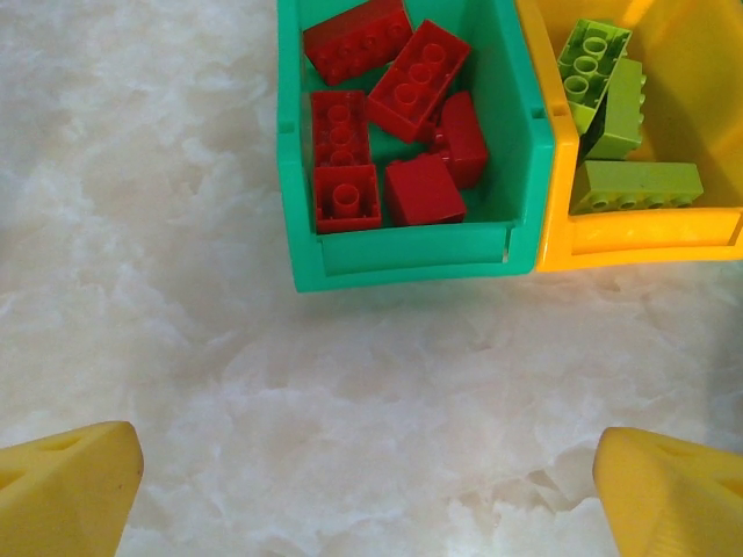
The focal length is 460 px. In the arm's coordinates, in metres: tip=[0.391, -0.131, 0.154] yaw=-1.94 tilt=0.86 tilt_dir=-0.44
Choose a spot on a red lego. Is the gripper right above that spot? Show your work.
Red lego: at (411, 89)
Where the gripper would land: (341, 465)
Error right in the picture ≈ 0.031 m
Error up in the picture ≈ 0.189 m
Picture right, in the arm's axes = (cos(yaw), sin(yaw)) = (cos(-1.94), sin(-1.94)) = (-0.361, -0.933)
Picture up, in the arm's axes = (-sin(yaw), cos(yaw)) = (0.933, -0.361)
Move = error right * picture right + error up * picture up = 0.031 * (-0.361, -0.933) + 0.189 * (0.933, -0.361) = (0.165, -0.097) m
Target = tip + move = (0.391, -0.131) + (0.165, -0.097) = (0.556, -0.228) m
Length of the move = sqrt(0.165^2 + (-0.097)^2) = 0.191 m
Lined up (within 0.02 m)? 0.191 >= 0.02, so no
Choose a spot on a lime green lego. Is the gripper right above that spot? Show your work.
Lime green lego: at (607, 185)
Where the gripper would land: (341, 465)
Error right in the picture ≈ 0.138 m
Error up in the picture ≈ 0.140 m
Picture right, in the arm's axes = (cos(yaw), sin(yaw)) = (cos(-1.94), sin(-1.94)) = (-0.361, -0.933)
Picture up, in the arm's axes = (-sin(yaw), cos(yaw)) = (0.933, -0.361)
Move = error right * picture right + error up * picture up = 0.138 * (-0.361, -0.933) + 0.140 * (0.933, -0.361) = (0.081, -0.179) m
Target = tip + move = (0.391, -0.131) + (0.081, -0.179) = (0.472, -0.310) m
Length of the move = sqrt(0.081^2 + (-0.179)^2) = 0.196 m
Lined up (within 0.02 m)? 0.196 >= 0.02, so no
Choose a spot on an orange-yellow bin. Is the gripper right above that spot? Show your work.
Orange-yellow bin: at (687, 41)
Where the gripper would land: (341, 465)
Error right in the picture ≈ 0.192 m
Error up in the picture ≈ 0.228 m
Picture right, in the arm's axes = (cos(yaw), sin(yaw)) = (cos(-1.94), sin(-1.94)) = (-0.361, -0.933)
Picture up, in the arm's axes = (-sin(yaw), cos(yaw)) = (0.933, -0.361)
Move = error right * picture right + error up * picture up = 0.192 * (-0.361, -0.933) + 0.228 * (0.933, -0.361) = (0.143, -0.261) m
Target = tip + move = (0.391, -0.131) + (0.143, -0.261) = (0.534, -0.392) m
Length of the move = sqrt(0.143^2 + (-0.261)^2) = 0.298 m
Lined up (within 0.02 m)? 0.298 >= 0.02, so no
